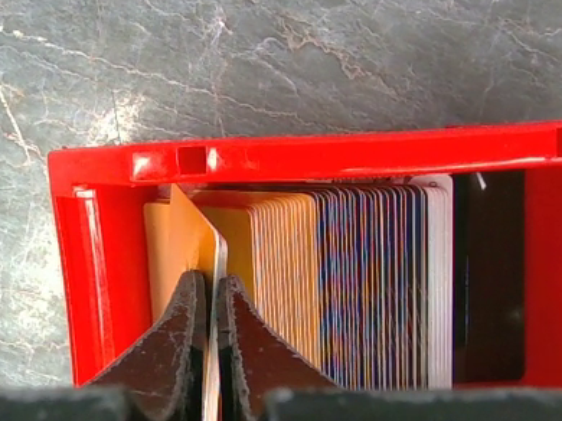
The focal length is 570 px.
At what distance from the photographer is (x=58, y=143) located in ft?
0.699

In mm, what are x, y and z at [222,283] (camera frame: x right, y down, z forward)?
(-14, 18, 135)

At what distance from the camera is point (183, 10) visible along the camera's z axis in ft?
0.682

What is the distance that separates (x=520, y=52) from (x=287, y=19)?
85 millimetres

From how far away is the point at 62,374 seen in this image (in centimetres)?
22.6

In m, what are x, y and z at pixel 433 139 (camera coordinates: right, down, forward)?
(0.033, -0.016, 0.128)

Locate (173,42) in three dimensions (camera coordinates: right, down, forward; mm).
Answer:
(-40, -63, 209)

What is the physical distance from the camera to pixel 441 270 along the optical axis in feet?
0.610

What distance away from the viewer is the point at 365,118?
0.215 m

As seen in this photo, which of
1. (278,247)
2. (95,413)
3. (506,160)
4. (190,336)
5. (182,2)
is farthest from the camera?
(182,2)

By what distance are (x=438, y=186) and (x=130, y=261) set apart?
0.102m

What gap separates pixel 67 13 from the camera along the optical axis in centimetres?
20.7

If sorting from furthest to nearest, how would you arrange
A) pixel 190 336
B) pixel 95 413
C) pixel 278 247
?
pixel 278 247, pixel 190 336, pixel 95 413

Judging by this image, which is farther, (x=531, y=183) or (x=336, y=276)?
(x=531, y=183)

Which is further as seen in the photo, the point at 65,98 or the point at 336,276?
the point at 65,98

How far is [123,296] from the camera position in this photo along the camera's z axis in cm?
17.7

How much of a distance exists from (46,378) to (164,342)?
159 millimetres

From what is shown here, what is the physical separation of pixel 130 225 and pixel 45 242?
57 mm

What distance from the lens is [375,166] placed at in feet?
0.419

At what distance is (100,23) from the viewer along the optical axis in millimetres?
208

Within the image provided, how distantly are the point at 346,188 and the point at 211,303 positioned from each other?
0.068 m

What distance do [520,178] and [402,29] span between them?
6.9cm
